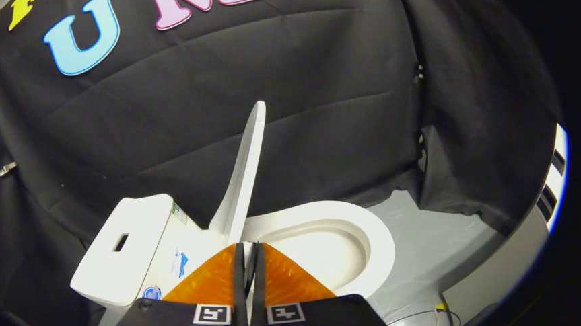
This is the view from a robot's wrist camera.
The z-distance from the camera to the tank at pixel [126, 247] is 13 inches.
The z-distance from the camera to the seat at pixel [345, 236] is 22 inches.
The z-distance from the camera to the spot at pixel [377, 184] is 41 inches.
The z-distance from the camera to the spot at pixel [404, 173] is 43 inches.
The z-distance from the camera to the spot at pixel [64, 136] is 19 inches.
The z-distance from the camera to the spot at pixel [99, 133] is 21 inches.
